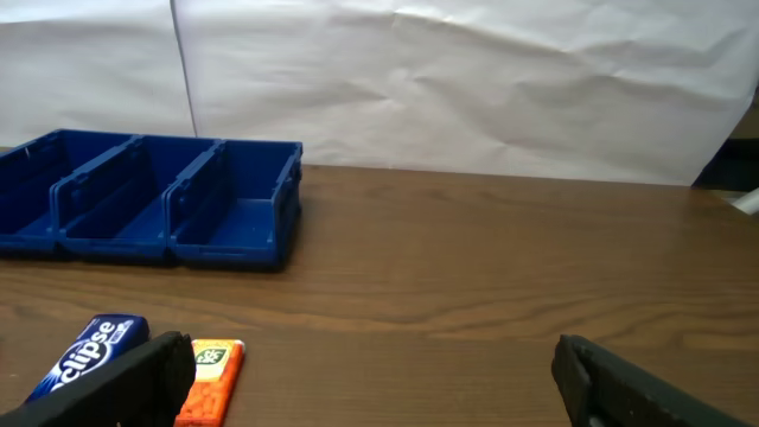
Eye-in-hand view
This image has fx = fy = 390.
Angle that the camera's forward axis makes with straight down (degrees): 60°
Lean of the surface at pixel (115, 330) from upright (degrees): 87°
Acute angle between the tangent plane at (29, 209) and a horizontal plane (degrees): 83°
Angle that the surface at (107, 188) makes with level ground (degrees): 89°
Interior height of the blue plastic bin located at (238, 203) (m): 0.080 metres
